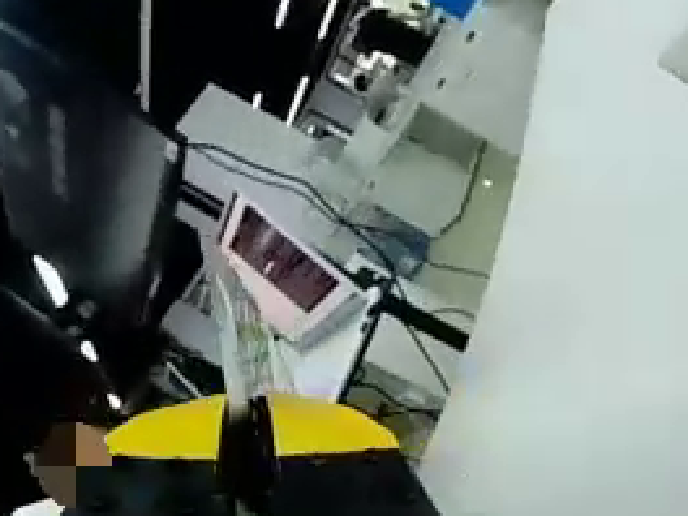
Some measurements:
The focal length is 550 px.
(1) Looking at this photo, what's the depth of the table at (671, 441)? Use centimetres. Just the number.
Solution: 28.9
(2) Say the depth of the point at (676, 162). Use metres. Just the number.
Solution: 0.421
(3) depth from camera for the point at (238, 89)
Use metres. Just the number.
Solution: 5.419
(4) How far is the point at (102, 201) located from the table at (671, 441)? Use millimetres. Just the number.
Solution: 761
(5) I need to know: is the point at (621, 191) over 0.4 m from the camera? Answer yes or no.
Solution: Yes
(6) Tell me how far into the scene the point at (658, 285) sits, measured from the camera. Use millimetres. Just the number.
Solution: 384
